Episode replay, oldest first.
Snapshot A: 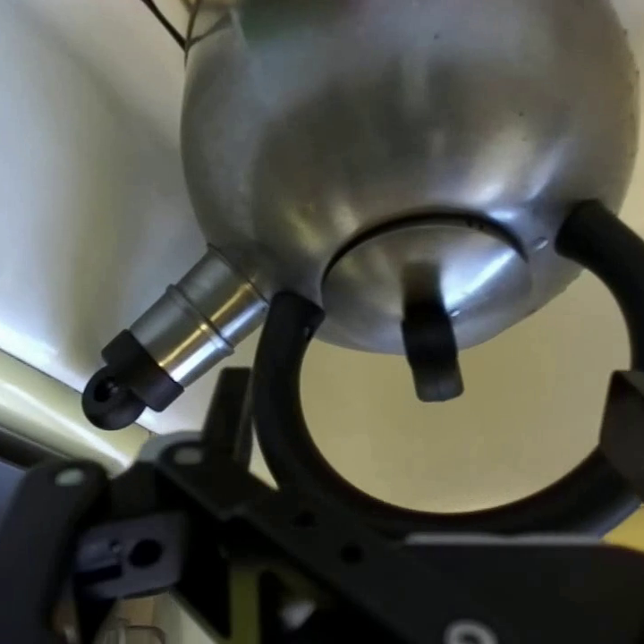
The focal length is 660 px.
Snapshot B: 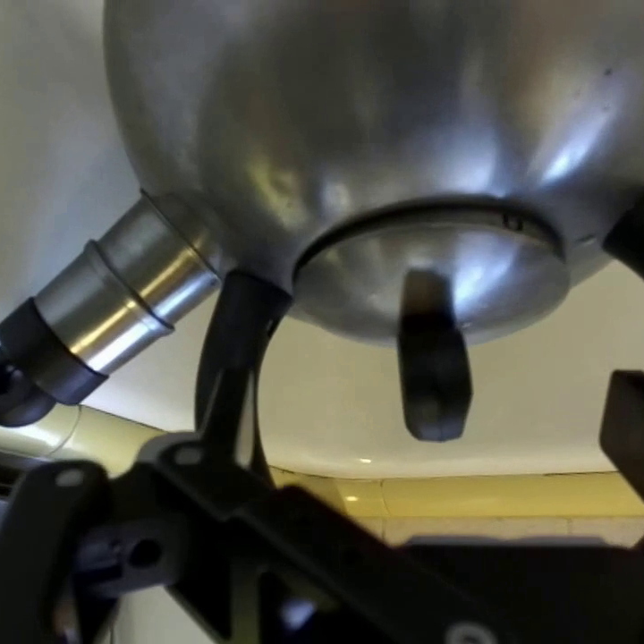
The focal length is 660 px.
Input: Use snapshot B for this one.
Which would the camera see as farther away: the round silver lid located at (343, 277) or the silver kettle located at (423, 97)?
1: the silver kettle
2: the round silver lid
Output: 2
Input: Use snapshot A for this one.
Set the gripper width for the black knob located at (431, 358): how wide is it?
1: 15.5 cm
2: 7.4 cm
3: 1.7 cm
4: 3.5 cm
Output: 3
